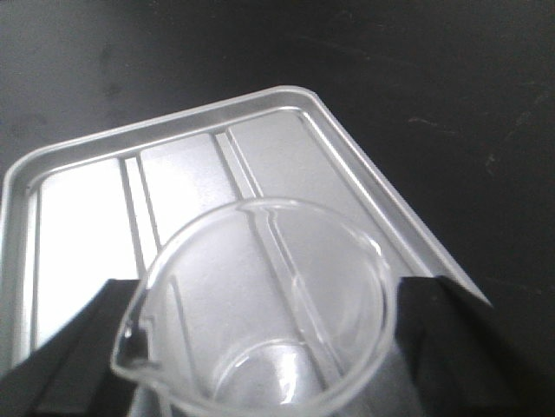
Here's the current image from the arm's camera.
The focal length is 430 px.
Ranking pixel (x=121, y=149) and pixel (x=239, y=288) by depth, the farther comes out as pixel (x=121, y=149).
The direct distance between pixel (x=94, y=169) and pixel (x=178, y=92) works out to 3.0 inches.
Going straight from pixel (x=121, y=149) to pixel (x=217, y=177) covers 2.1 inches.
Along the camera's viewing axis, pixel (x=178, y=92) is 10.2 inches out.
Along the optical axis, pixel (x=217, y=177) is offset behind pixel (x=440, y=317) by 4.3 inches.
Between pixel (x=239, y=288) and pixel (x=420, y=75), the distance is 7.3 inches.
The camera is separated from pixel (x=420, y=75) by 10.5 inches.
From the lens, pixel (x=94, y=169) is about 8.2 inches away.
